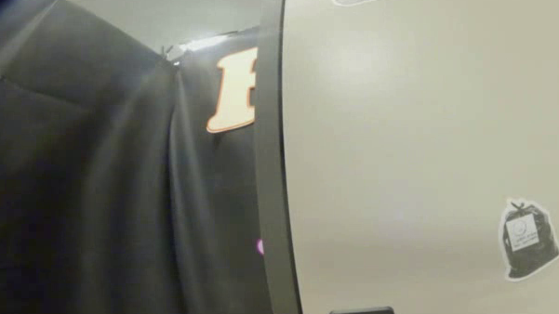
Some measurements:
Of pixel (557, 79) and pixel (117, 309), the one in front from the camera's view is pixel (557, 79).
Of pixel (259, 118) and pixel (229, 300), the one in front from the camera's view is pixel (259, 118).
Of pixel (196, 248) and pixel (530, 94), the one in front from the camera's view is pixel (530, 94).
The shoe cabinet door located at (475, 161) appears at a camera distance of 0.149 meters.
The depth of pixel (503, 248) is 0.132 meters.
The distance from the shoe cabinet door located at (475, 161) to pixel (117, 309) is 0.707 meters.
